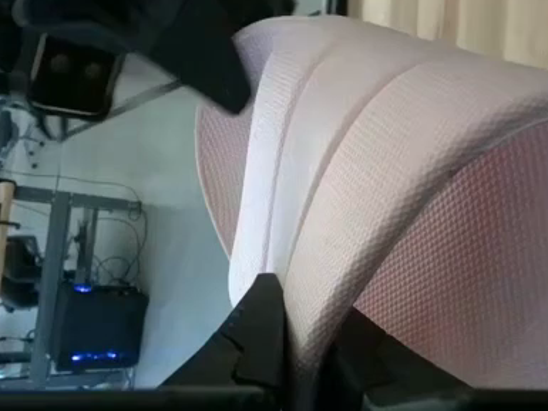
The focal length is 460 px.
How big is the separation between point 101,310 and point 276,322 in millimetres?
3060

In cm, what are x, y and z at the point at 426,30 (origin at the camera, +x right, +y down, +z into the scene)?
(15.1, -17.4, 46.8)

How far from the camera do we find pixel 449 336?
0.127 meters

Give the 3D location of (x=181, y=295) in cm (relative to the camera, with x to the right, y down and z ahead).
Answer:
(-53.7, 51.8, 263.0)

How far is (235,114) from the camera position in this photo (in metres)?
0.178

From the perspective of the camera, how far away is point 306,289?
0.270 feet

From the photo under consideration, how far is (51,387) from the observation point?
2741mm

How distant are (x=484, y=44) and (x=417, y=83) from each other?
0.381 metres

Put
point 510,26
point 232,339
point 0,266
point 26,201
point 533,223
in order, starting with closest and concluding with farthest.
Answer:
point 232,339 → point 533,223 → point 510,26 → point 0,266 → point 26,201

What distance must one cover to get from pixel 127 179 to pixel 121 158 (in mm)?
208

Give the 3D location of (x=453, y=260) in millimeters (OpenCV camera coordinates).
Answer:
(47, 15, 122)

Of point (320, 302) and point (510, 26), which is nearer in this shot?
point (320, 302)

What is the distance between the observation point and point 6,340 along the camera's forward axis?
2865mm

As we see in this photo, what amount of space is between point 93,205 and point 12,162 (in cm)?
146.5

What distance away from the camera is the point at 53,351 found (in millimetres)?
2712

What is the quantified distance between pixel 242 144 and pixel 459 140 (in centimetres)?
11.5

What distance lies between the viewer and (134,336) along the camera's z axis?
298.2cm

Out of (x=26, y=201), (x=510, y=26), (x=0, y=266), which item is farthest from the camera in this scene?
(x=26, y=201)

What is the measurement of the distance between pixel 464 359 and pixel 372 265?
0.073m

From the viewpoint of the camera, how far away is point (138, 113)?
11.366 feet

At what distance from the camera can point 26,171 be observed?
3998 millimetres

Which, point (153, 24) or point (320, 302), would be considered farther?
point (153, 24)

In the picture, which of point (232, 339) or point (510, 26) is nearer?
point (232, 339)
